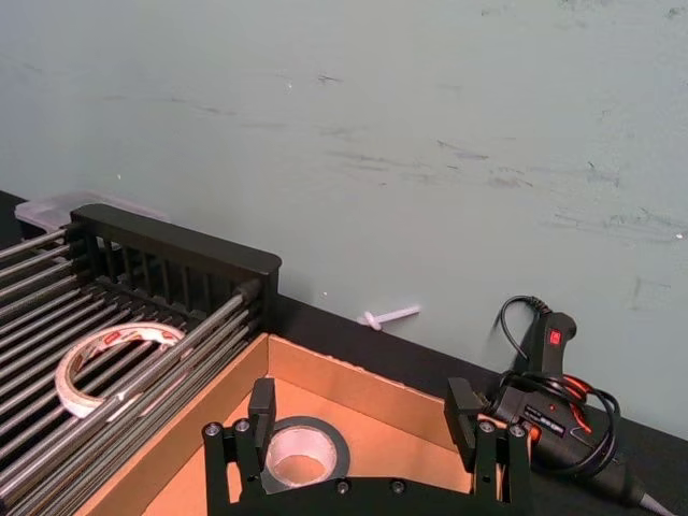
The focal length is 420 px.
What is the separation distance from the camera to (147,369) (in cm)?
23.8

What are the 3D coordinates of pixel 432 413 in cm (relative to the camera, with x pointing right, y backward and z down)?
(5.9, -29.2, 10.3)

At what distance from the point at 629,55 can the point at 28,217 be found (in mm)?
571

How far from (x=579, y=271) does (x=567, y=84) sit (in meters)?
0.13

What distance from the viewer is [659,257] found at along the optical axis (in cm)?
29.1

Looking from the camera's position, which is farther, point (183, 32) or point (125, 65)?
point (125, 65)

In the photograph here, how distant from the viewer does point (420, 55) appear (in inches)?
12.21

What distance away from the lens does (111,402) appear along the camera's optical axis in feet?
0.70

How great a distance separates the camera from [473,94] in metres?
0.30

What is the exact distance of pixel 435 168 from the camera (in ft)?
1.11

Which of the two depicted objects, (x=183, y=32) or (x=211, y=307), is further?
(x=183, y=32)

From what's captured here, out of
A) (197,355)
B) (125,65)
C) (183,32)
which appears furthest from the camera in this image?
(125,65)

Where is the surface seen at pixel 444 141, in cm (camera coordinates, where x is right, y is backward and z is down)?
(7.5, -32.6, -9.5)

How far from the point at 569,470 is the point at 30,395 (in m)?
0.37

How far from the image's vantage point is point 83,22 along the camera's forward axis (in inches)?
17.73

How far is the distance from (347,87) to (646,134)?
0.705 feet

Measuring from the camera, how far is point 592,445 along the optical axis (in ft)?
0.89

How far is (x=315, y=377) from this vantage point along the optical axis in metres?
0.33

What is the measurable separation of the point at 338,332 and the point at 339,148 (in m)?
0.17

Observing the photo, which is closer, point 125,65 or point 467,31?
point 467,31

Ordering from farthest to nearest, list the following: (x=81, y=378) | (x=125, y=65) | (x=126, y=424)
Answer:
(x=125, y=65) → (x=81, y=378) → (x=126, y=424)

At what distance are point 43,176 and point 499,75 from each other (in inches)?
24.34

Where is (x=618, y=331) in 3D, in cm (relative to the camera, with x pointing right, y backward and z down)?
(20.9, -32.2, 5.2)
